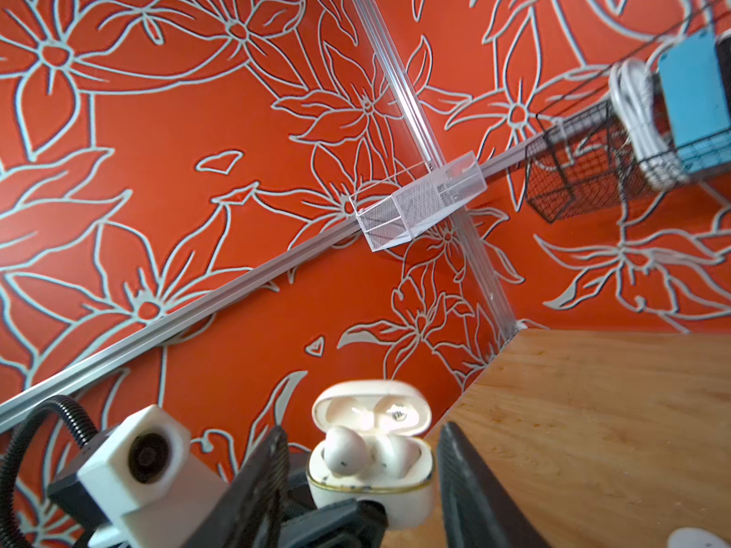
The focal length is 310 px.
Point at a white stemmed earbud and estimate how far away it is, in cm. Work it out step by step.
Pixel: (344, 454)
Edge pixels: (324, 447), (370, 456)
Size in pixels = √((370 - 324)² + (456 - 447)²) = 47 px
True size ≈ 1.8 cm
Distance = focal length · true size / size in pixels = 310 · 1.8 / 47 = 11.9 cm
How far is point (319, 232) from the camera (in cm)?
64.9
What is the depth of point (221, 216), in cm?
56.3
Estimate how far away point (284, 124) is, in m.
0.649
